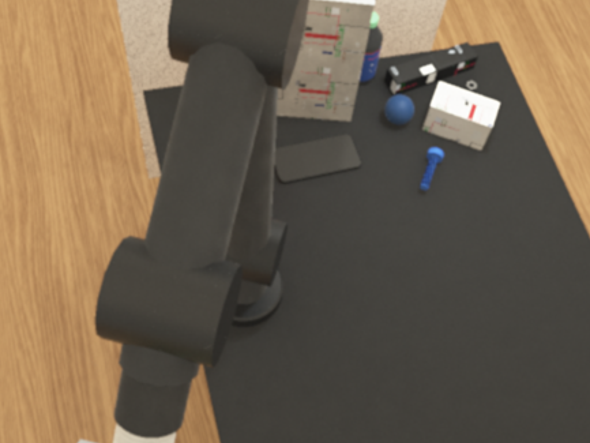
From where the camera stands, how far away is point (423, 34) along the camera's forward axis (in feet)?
6.657

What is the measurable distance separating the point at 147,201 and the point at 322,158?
0.887 metres

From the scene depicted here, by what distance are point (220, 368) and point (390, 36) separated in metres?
1.070

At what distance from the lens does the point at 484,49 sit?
1.667 meters

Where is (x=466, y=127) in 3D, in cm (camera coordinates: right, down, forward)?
(32.6, -17.9, 149.6)

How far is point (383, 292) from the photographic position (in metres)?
1.368

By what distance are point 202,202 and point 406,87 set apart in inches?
37.00

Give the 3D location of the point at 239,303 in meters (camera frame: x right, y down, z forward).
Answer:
(-0.090, 0.134, 1.299)

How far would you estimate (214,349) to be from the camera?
72.4 cm

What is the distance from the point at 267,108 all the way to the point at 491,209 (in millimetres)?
742

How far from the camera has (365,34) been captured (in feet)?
4.403

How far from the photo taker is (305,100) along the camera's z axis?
1498 mm

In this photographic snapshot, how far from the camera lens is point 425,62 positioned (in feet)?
5.201

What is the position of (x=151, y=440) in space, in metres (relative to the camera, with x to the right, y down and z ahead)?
(-0.139, 0.215, 0.778)

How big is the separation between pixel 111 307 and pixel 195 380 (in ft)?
4.345

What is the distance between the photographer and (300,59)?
55.20 inches

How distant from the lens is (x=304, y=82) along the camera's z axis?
145.5 cm
